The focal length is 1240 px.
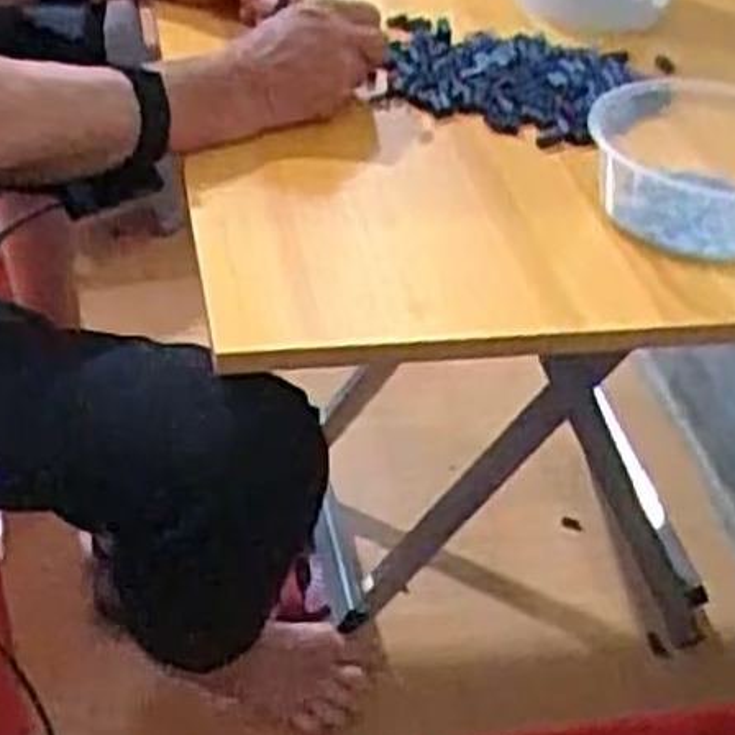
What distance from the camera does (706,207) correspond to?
2.611 feet

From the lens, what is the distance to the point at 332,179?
0.912m

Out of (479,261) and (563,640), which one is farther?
(563,640)

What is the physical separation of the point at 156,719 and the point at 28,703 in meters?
0.172

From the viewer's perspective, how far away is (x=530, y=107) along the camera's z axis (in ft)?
3.040

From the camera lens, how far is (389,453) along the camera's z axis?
1.448 metres

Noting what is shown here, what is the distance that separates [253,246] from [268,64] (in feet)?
0.423

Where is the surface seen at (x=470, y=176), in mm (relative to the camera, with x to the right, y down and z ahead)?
(72, -136, 911)

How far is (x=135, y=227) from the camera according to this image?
167.7 cm

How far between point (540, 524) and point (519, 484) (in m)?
0.055

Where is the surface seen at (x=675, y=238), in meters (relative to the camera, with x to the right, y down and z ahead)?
(0.190, -0.079, 0.801)

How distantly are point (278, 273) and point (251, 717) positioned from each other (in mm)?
416

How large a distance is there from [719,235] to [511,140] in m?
0.179

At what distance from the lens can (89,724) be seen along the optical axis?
1.117 meters

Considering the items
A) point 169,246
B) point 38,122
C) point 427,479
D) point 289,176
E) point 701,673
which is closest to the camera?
point 38,122

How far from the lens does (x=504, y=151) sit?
2.952ft

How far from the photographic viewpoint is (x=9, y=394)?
0.810 meters

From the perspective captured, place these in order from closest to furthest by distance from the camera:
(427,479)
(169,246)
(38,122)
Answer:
(38,122) → (427,479) → (169,246)

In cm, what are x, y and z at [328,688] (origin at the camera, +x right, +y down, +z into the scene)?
(-3.4, 28.7, 109.0)

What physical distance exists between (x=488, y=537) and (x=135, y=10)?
0.640 metres

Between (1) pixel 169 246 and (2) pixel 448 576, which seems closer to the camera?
(2) pixel 448 576

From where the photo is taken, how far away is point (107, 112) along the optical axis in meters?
0.811
